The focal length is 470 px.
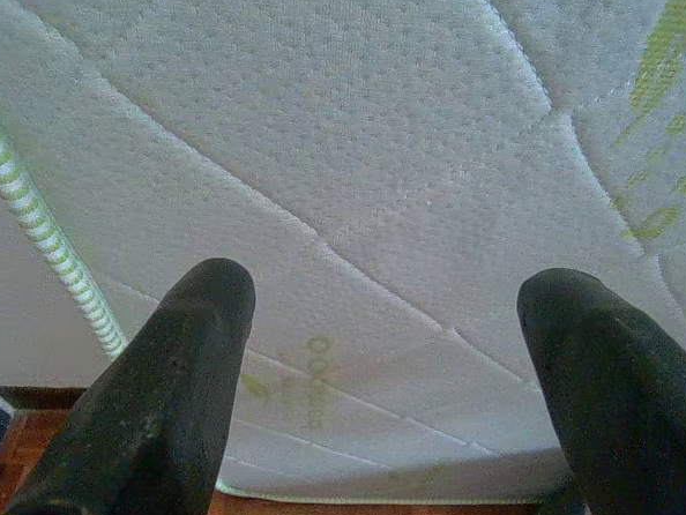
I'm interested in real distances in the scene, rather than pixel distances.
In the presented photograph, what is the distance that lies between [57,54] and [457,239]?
5.86 inches

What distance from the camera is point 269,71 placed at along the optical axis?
0.135m

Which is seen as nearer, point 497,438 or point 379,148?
point 379,148

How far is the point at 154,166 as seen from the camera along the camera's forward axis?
0.166 m

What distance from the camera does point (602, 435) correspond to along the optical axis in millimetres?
71

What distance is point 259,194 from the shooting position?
0.176m

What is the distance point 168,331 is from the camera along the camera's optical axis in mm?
71

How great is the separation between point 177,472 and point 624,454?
0.204 ft

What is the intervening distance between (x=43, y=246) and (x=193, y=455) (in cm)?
17.5

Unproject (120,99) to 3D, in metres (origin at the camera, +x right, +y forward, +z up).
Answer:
(-0.067, 0.145, 0.048)

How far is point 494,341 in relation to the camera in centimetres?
26.8

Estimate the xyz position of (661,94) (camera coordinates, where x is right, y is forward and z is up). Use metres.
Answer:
(0.094, 0.138, 0.049)

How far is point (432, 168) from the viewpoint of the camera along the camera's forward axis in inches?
6.39

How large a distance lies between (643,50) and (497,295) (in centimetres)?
12.6

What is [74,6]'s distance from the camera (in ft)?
0.404

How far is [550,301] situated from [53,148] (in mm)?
161

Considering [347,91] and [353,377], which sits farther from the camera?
[353,377]

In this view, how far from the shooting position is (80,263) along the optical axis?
213 millimetres

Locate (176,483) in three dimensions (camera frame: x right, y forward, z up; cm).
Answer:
(-2.2, 6.2, -2.9)

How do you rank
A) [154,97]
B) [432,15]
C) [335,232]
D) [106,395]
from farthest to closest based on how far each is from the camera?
1. [335,232]
2. [154,97]
3. [432,15]
4. [106,395]

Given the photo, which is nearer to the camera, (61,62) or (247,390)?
(61,62)

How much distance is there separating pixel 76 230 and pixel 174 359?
0.156 m

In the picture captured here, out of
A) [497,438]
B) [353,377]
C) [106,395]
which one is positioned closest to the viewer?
[106,395]
